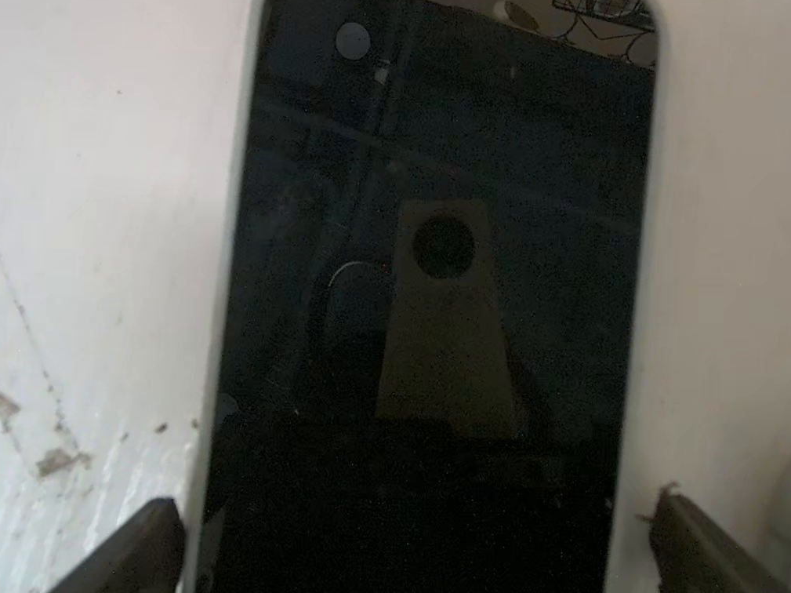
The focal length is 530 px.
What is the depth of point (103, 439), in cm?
10.3
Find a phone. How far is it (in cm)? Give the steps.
Location: (394, 572)
Endpoints: (224, 322), (628, 363)
Apparent size = √((628 - 224)² + (363 - 322)²) = 406 px
True size ≈ 7.0 cm
Distance = focal length · true size / apparent size = 530 · 7.0 / 406 = 9.1 cm
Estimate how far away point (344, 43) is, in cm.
9.4
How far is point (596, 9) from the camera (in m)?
0.093
